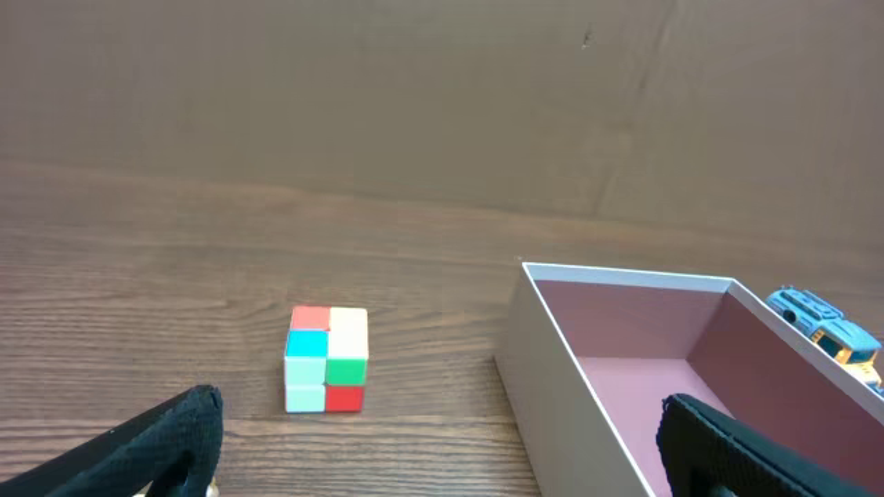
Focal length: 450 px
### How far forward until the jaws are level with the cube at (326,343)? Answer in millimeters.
154

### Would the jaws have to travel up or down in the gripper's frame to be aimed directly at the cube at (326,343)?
down

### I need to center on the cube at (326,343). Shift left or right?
left

